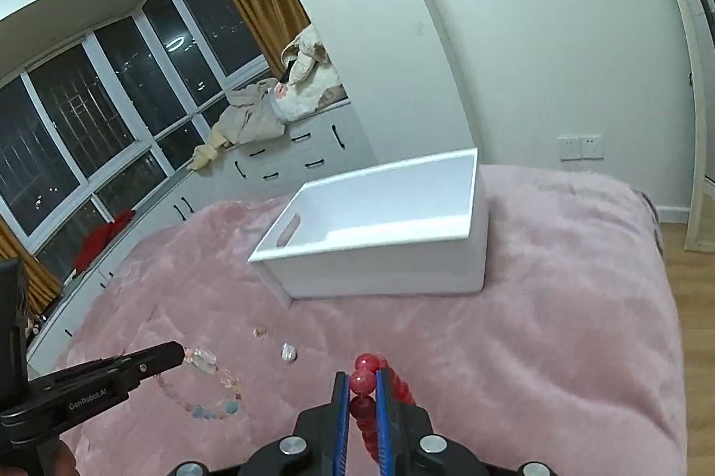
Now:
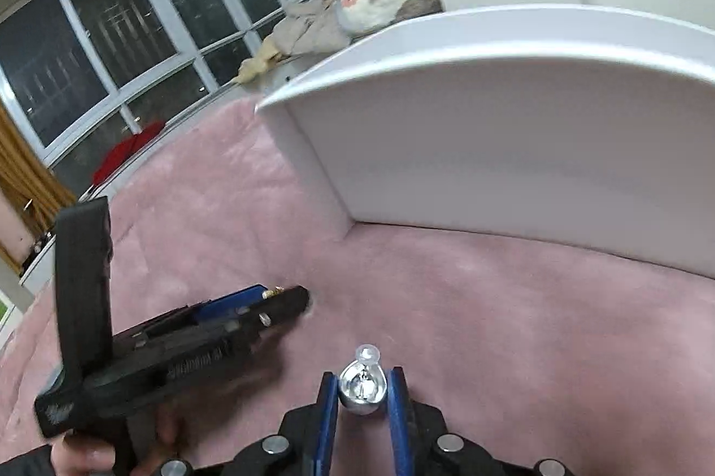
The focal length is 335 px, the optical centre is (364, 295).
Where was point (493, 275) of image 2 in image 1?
[342, 313]
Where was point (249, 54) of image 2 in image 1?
[199, 139]
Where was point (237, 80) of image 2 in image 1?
[192, 166]
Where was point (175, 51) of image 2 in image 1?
[133, 139]
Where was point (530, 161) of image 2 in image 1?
[342, 273]
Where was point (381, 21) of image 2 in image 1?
[308, 110]
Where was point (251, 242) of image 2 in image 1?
[246, 313]
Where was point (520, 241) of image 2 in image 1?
[353, 298]
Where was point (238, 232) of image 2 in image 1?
[238, 308]
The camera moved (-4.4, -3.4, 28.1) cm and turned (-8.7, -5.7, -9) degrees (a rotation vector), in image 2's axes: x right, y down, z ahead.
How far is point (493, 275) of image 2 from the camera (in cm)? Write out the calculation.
Same point in image 1: (342, 313)
Lens distortion: too large to triangulate
Estimated depth ≈ 14.8 cm
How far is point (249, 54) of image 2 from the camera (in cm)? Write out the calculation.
Same point in image 1: (199, 139)
Lens distortion: too large to triangulate
Estimated depth ≈ 214.0 cm
